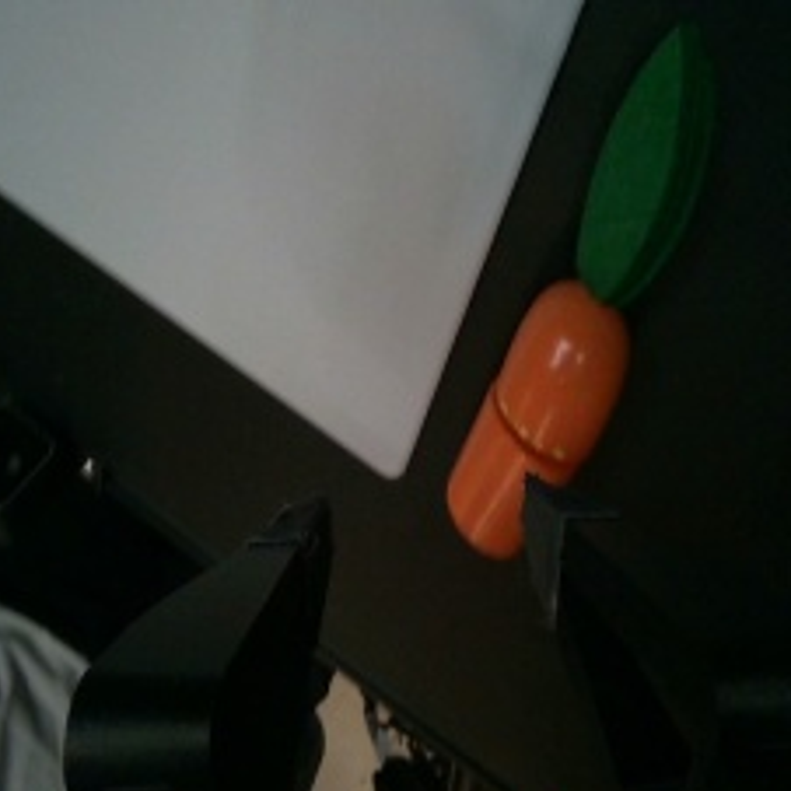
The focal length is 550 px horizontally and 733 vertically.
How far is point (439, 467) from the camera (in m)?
0.219
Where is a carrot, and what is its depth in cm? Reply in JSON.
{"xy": [544, 407], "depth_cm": 16.8}
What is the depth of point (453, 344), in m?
0.199
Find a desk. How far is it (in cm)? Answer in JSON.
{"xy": [733, 351], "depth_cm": 16.4}
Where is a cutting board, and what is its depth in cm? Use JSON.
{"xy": [267, 176], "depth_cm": 20.4}
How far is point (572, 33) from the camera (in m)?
0.152
